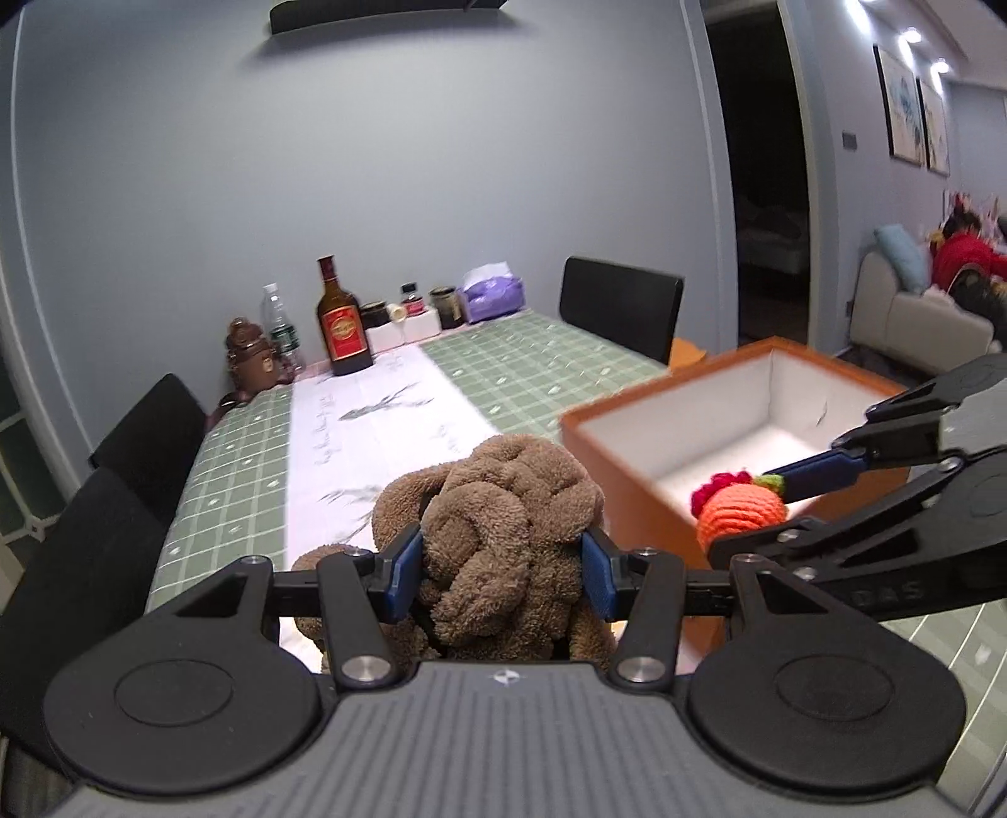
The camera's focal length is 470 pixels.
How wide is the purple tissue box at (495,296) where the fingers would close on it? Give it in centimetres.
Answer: 9.7
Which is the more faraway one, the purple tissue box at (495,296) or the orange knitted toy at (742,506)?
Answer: purple tissue box
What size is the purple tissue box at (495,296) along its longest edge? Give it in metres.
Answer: 0.151
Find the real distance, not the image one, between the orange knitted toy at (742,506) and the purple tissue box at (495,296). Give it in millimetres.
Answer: 1009
